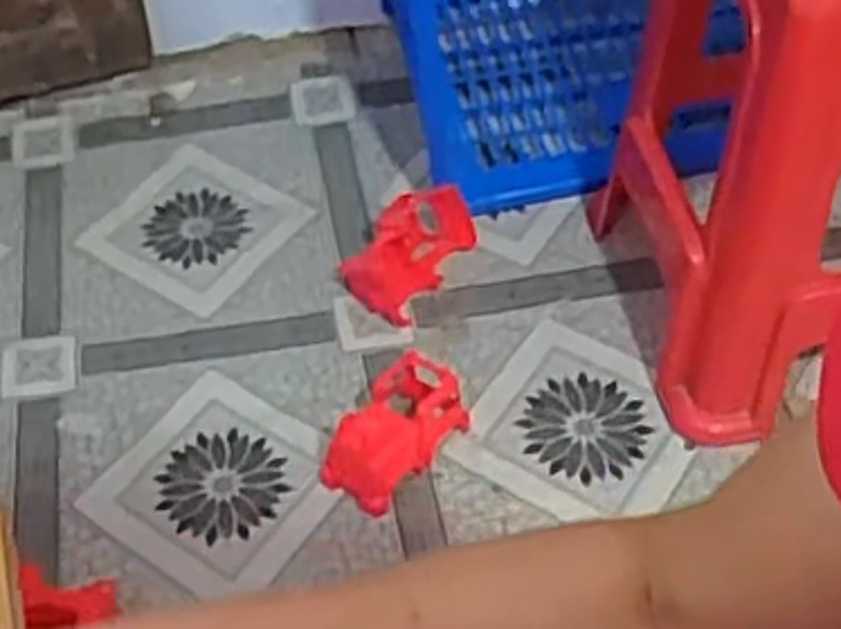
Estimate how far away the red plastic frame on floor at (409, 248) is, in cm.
142.2
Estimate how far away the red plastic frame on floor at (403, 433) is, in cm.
124.2
